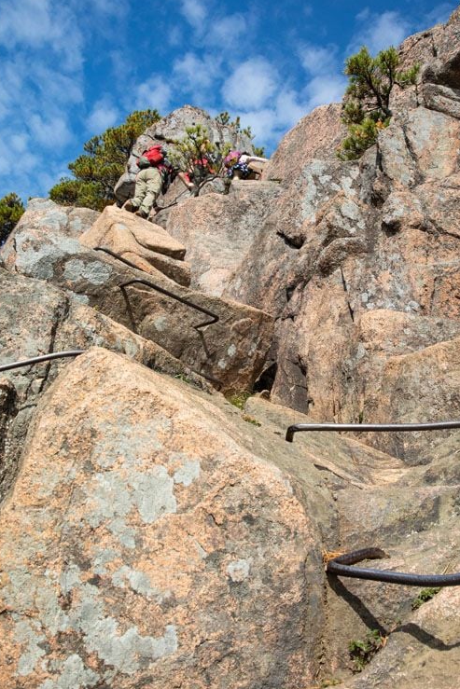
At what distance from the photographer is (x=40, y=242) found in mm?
8937

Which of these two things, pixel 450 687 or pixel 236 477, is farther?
pixel 236 477

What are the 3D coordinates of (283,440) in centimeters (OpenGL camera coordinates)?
(55, -99, -667)

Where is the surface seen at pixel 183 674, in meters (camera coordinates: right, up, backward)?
(-0.29, -2.06, -3.98)

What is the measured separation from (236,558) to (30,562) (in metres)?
1.39

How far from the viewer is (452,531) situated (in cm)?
464

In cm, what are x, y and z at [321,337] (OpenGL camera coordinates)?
(148, 12, -1051)

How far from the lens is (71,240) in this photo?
9.19 m

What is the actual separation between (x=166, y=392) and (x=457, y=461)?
2777mm

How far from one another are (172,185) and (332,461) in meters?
21.0

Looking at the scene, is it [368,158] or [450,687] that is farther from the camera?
[368,158]

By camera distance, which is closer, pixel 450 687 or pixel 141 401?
pixel 450 687

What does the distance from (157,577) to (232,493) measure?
78cm

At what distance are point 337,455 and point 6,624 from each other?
402 cm

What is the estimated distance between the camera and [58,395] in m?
5.20

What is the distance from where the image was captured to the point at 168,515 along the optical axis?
4557 millimetres

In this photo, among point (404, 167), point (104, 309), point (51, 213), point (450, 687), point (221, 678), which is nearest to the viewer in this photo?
point (450, 687)

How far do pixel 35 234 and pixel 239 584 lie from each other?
6.70 metres

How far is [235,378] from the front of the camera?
9.61 metres

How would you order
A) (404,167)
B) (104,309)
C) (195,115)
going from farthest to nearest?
(195,115)
(404,167)
(104,309)

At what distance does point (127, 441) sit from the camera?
484 cm

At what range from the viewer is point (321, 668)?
13.5ft

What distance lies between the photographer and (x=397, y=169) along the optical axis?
1160cm
